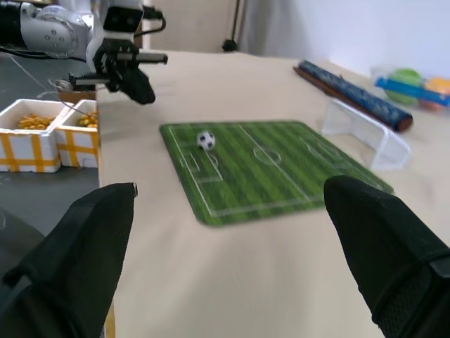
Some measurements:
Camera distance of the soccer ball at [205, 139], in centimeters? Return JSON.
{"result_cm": 33.4}
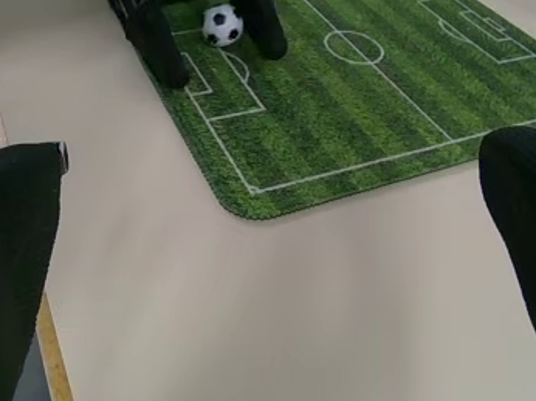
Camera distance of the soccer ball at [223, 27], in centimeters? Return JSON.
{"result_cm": 32.6}
